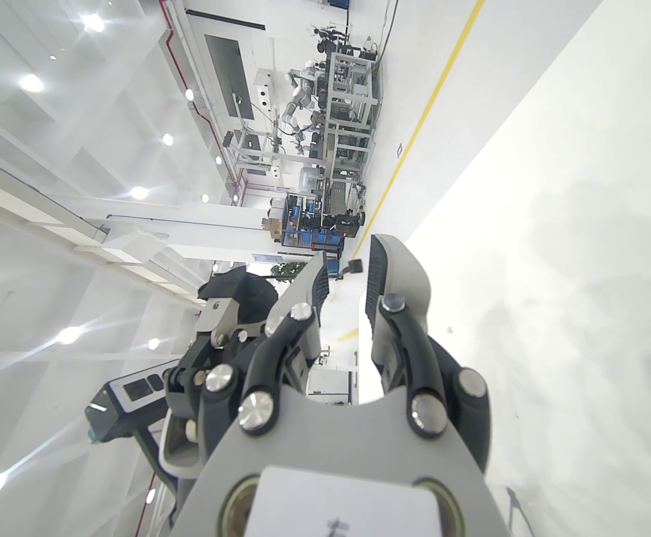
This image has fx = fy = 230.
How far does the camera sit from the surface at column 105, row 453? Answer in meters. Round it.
Approx. 5.14 meters
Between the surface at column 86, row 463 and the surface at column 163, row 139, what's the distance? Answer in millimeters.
Approx. 8173 millimeters
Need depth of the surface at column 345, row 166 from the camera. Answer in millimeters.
Approx. 4316 millimeters
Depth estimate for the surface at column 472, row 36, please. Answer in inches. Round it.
Approx. 55 inches
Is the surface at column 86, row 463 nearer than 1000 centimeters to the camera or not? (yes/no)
Yes
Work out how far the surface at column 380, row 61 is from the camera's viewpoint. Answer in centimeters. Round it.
Approx. 374 centimeters
